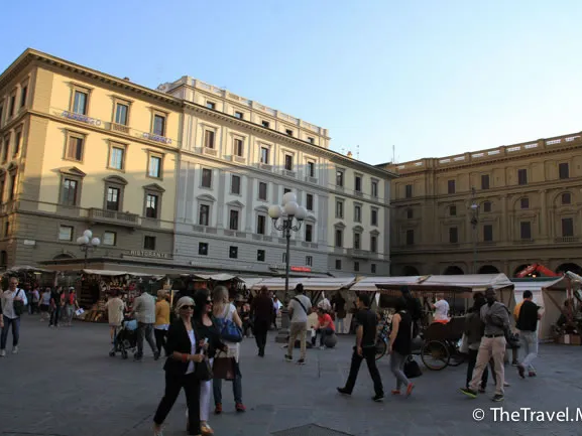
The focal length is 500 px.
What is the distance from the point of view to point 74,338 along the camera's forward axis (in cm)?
1489

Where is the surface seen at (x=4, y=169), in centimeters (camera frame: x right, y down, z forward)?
(-1939, -328, 3371)

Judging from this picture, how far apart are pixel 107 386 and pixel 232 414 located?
2578 mm

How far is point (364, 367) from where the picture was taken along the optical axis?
10.6 metres

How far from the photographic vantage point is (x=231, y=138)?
41119 millimetres

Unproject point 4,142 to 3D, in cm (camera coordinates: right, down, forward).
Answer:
(-2020, -533, 3511)

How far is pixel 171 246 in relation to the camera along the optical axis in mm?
37183

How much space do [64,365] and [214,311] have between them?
16.7 ft

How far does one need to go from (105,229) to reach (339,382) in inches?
1131

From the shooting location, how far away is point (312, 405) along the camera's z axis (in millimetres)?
6841

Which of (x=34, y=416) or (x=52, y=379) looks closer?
(x=34, y=416)

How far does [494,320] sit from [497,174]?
47604 mm

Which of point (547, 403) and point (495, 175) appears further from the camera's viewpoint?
point (495, 175)

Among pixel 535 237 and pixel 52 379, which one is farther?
pixel 535 237

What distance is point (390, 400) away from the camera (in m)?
7.32

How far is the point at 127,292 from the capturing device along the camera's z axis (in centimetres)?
2367

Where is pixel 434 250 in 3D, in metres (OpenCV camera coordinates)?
(15.38, 3.47, 54.18)

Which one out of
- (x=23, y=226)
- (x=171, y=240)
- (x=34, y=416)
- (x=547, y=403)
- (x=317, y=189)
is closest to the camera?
(x=34, y=416)

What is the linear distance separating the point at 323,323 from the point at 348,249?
3521 cm

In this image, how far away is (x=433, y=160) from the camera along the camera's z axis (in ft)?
181

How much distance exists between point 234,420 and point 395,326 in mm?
2814

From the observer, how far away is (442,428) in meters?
5.84

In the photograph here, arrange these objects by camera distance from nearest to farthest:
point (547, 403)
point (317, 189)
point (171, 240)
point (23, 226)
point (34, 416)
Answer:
point (34, 416) → point (547, 403) → point (23, 226) → point (171, 240) → point (317, 189)
